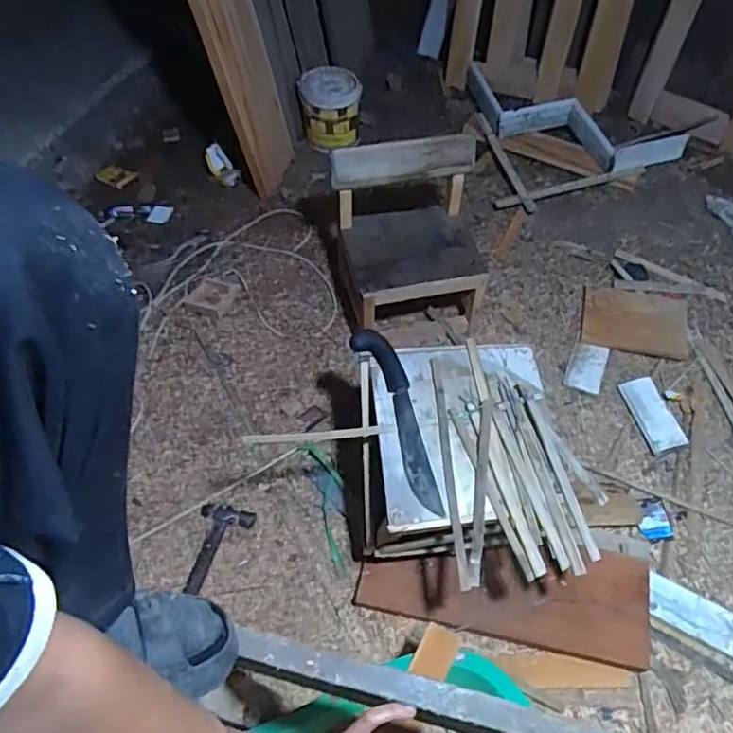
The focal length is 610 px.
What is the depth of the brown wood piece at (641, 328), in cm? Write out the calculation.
Edge pixels: (581, 315), (688, 330)
True size ≈ 28.6 cm
Apparent size = √((688 - 581)² + (330 - 315)²) = 108 px
Distance from the camera = focal length · true size / apparent size = 610 · 28.6 / 108 = 161.5 cm
